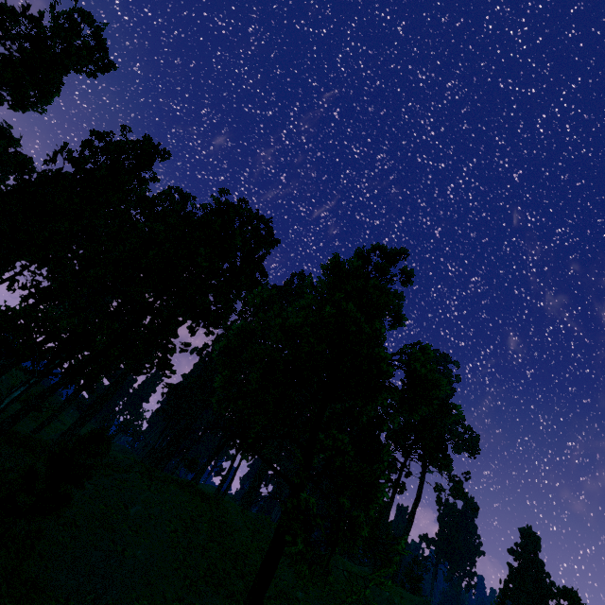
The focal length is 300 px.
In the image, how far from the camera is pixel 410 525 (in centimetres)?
6266

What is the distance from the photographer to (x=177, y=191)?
46.4 m

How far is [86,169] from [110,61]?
54.0ft

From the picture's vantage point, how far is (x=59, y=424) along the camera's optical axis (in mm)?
60062

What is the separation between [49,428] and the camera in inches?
2076

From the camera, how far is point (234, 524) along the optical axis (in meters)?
27.8

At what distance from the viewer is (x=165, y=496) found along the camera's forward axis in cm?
2373

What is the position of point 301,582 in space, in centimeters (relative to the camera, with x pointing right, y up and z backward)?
(-4, -697, -752)

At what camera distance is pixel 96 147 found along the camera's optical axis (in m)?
30.3

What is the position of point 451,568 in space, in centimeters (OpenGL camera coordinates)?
(3931, -7027, -7988)

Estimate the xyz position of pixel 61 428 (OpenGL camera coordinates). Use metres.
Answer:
(-45.93, -24.09, -57.75)

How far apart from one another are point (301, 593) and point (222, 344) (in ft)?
85.5

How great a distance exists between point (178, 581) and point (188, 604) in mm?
1482

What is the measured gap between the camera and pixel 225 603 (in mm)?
18906

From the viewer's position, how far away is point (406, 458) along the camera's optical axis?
46000 millimetres

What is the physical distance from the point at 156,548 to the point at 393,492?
3405 cm
